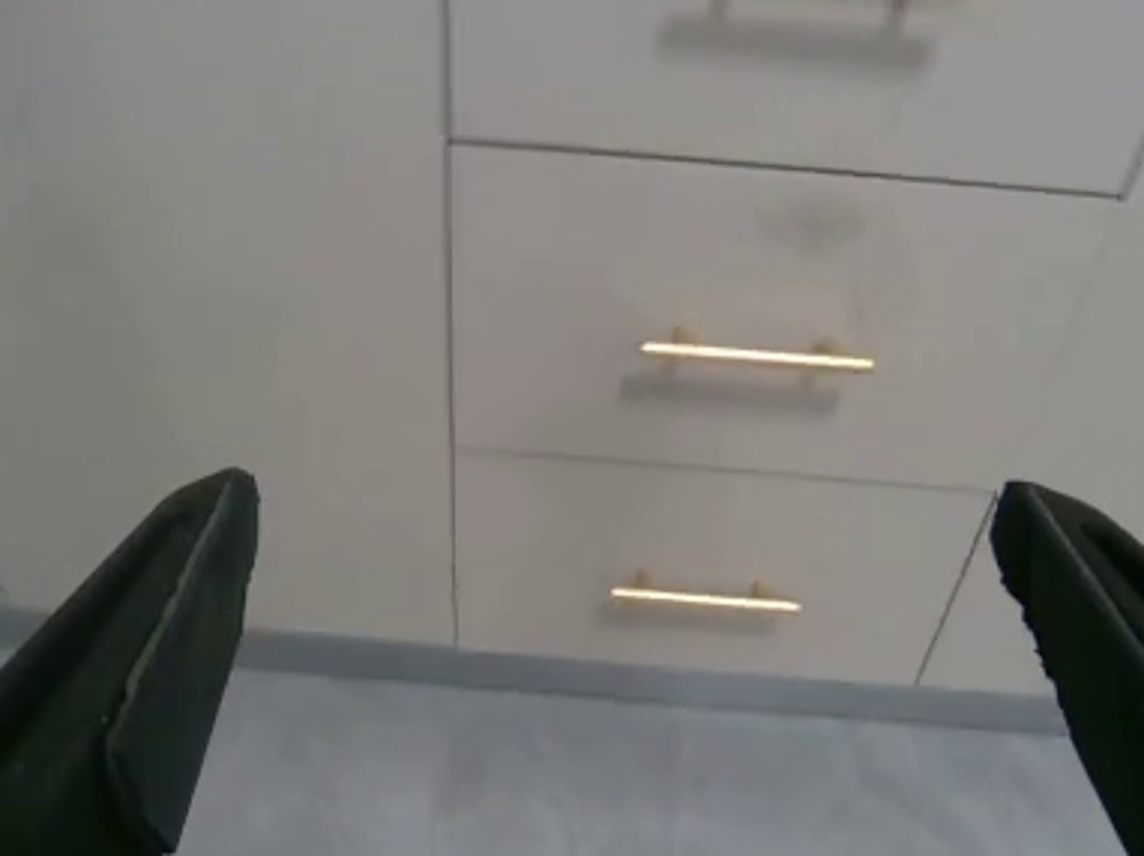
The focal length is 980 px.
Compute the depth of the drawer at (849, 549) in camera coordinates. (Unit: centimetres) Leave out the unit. 68.0
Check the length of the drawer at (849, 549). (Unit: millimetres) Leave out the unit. 356
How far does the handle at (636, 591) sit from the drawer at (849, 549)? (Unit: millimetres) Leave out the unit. 152
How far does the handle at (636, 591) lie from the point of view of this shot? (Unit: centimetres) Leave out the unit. 70.8
